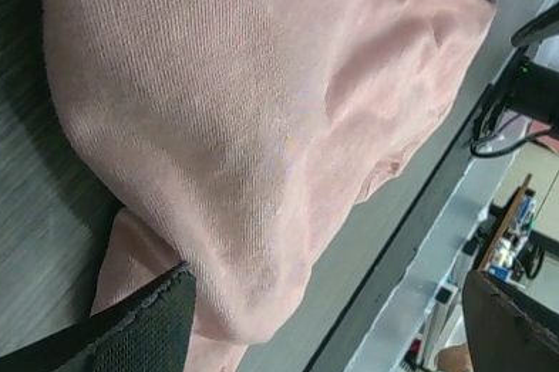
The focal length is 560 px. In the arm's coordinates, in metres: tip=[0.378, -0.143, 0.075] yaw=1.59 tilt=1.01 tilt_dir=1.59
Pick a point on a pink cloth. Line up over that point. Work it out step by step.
Pink cloth: pixel (272, 77)
Spot straight below the gripper: (245, 231)
Offset right in the picture ≈ 0.019 m
Offset up in the picture ≈ 0.042 m
Picture right, in the arm's axes = (cos(yaw), sin(yaw)) = (cos(1.59), sin(1.59)) = (-0.019, 1.000)
Picture up, in the arm's axes = (-sin(yaw), cos(yaw)) = (-1.000, -0.019)
Move = offset right · picture right + offset up · picture up = 0.019 · (-0.019, 1.000) + 0.042 · (-1.000, -0.019) = (-0.042, 0.018) m
Goal = tip + move = (0.378, -0.143) + (-0.042, 0.018) = (0.336, -0.125) m
Length of the move = √((-0.042)² + 0.018²) = 0.046 m
Lined up to begin with (within 0.02 m)? 0.046 ≥ 0.02, so no
